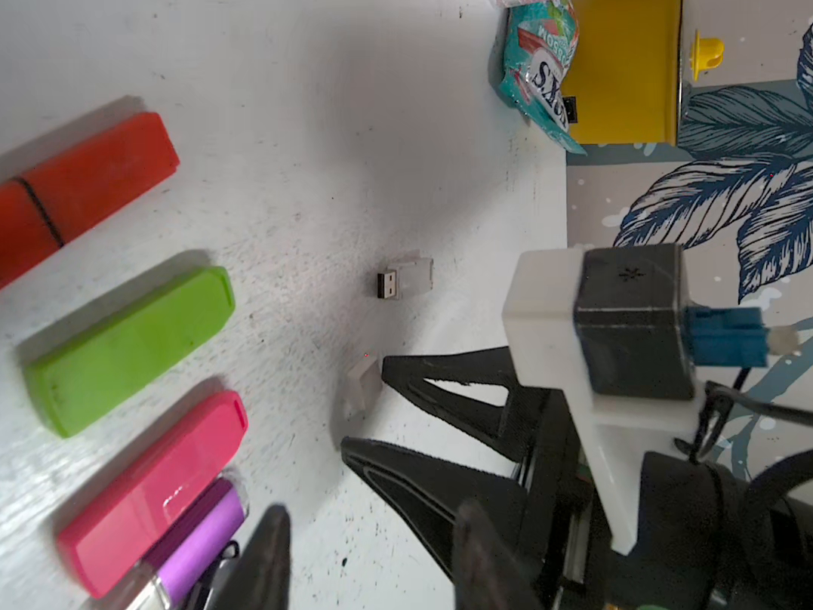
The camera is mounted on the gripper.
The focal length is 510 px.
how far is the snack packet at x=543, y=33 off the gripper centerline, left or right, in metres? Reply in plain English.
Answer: Just about 0.137m right.
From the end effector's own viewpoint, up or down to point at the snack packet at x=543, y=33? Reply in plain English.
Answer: That's a move up.
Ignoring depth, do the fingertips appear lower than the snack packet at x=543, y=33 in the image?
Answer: Yes.
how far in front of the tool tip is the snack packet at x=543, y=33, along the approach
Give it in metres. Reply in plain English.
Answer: Approximately 0.366m.
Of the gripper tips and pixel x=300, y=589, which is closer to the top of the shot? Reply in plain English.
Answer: The gripper tips are closer to the top edge than pixel x=300, y=589.
